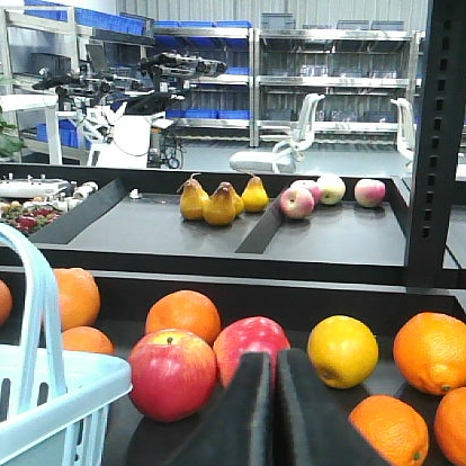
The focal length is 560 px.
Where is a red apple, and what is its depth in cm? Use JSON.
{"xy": [171, 360], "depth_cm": 56.6}
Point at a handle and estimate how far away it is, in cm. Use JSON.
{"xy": [41, 286], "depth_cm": 35.2}
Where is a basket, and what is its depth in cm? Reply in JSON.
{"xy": [0, 438], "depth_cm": 28.6}
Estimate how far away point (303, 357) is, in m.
0.115
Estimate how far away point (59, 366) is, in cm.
37.3
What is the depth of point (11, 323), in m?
0.804
